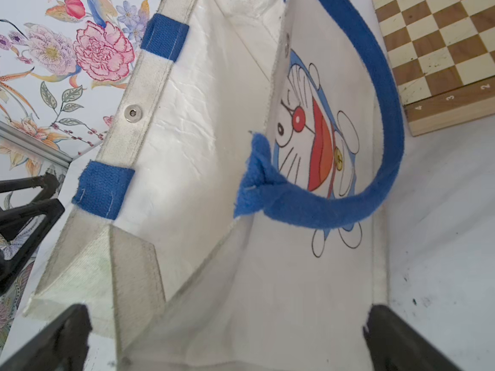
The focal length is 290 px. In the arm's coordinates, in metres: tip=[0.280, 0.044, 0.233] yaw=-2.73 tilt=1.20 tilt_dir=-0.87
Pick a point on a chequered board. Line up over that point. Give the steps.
Chequered board: at (468, 30)
Where the gripper would land: (386, 363)
Error right in the image: about 0.164 m
Error up in the image: about 0.253 m
Image right, in the arm's axes = (cos(yaw), sin(yaw)) = (cos(-2.73), sin(-2.73)) = (-0.916, -0.400)
Image up, in the arm's axes = (-sin(yaw), cos(yaw)) = (0.400, -0.916)
Move = error right * image right + error up * image up = 0.164 * (-0.916, -0.400) + 0.253 * (0.400, -0.916) = (-0.049, -0.297) m
Target = tip + move = (0.280, 0.044) + (-0.049, -0.297) = (0.231, -0.253) m
Length of the move = sqrt((-0.049)^2 + (-0.297)^2) = 0.301 m
Lined up before moving (within 0.02 m)? 0.301 >= 0.02, so no
